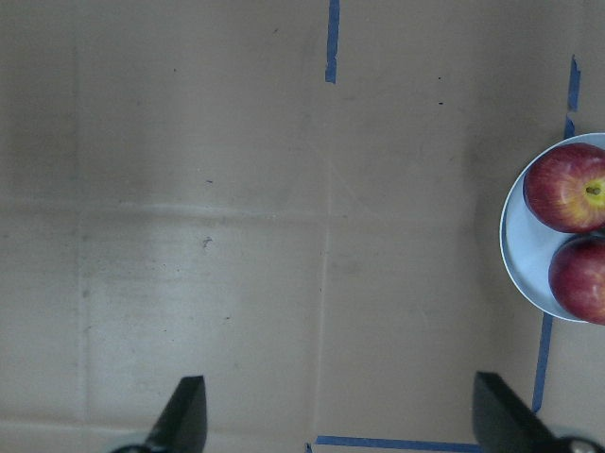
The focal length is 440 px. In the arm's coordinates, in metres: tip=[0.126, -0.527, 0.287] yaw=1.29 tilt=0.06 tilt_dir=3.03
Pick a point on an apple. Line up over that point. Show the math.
Apple: at (563, 183)
Going straight down, the gripper lands at: (321, 271)
Offset right in the picture ≈ 0.201 m
Offset up in the picture ≈ 0.081 m
Picture right, in the arm's axes = (cos(yaw), sin(yaw)) = (cos(1.29), sin(1.29)) = (0.277, 0.961)
Picture up, in the arm's axes = (-sin(yaw), cos(yaw)) = (-0.961, 0.277)
Move = offset right × picture right + offset up × picture up = 0.201 × (0.277, 0.961) + 0.081 × (-0.961, 0.277) = (-0.022, 0.216) m
Goal = tip + move = (0.126, -0.527) + (-0.022, 0.216) = (0.104, -0.311) m
Distance to move = √((-0.022)² + 0.216²) = 0.217 m
Lined up before moving (within 0.02 m)? 0.217 ≥ 0.02, so no
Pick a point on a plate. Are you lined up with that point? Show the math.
Plate: at (530, 244)
Going straight down, the gripper lands at: (321, 271)
Offset right in the picture ≈ 0.205 m
Offset up in the picture ≈ 0.024 m
Picture right, in the arm's axes = (cos(yaw), sin(yaw)) = (cos(1.29), sin(1.29)) = (0.277, 0.961)
Picture up, in the arm's axes = (-sin(yaw), cos(yaw)) = (-0.961, 0.277)
Move = offset right × picture right + offset up × picture up = 0.205 × (0.277, 0.961) + 0.024 × (-0.961, 0.277) = (0.034, 0.204) m
Goal = tip + move = (0.126, -0.527) + (0.034, 0.204) = (0.160, -0.323) m
Distance to move = √(0.034² + 0.204²) = 0.207 m
Lined up (within 0.02 m)? 0.207 ≥ 0.02, so no
